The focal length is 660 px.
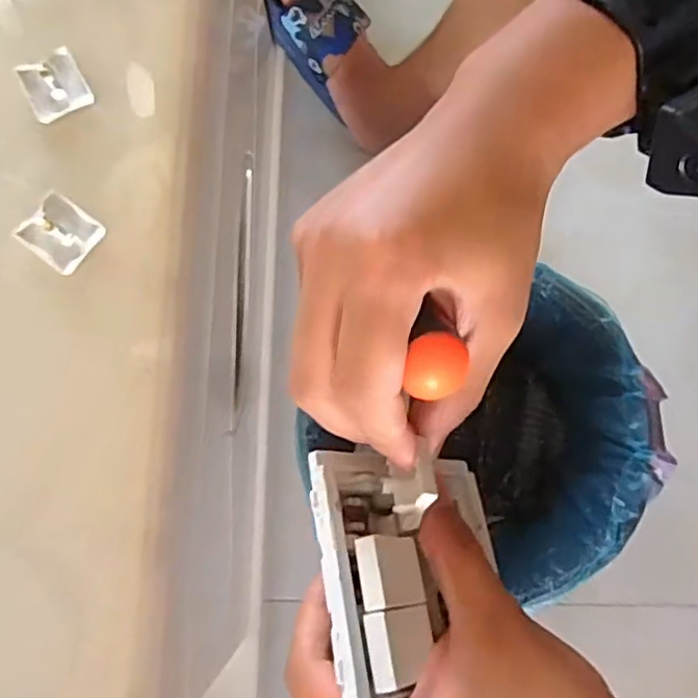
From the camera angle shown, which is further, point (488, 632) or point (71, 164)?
point (71, 164)

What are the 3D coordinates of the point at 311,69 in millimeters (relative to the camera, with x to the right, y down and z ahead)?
(-41, -307, 710)

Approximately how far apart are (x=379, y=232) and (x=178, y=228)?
174 millimetres

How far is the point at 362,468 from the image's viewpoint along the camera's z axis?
0.23 metres

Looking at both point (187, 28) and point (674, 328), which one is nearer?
point (187, 28)

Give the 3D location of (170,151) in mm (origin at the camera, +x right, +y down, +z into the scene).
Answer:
(-88, -97, 323)

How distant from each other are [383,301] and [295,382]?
1.64 inches

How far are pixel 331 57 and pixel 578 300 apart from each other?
1.279ft

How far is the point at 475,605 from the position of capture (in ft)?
0.69

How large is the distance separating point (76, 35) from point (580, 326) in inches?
14.93

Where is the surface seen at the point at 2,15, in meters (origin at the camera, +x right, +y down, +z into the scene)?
(-0.180, -0.174, 0.342)

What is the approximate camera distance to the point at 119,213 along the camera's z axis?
32.1 centimetres

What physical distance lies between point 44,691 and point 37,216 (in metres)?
0.21

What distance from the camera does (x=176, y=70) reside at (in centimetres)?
33.2

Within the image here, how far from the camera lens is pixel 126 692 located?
0.951ft

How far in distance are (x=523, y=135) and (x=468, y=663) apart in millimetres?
166

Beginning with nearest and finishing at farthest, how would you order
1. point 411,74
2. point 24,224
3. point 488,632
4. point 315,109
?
point 488,632 → point 24,224 → point 411,74 → point 315,109

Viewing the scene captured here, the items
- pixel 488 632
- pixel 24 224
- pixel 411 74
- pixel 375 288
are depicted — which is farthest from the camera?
pixel 411 74

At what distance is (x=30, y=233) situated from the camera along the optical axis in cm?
31.5

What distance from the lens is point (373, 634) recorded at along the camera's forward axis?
205mm

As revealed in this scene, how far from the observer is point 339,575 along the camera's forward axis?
0.688 feet

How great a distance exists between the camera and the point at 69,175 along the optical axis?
1.055 ft

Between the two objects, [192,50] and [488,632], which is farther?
[192,50]
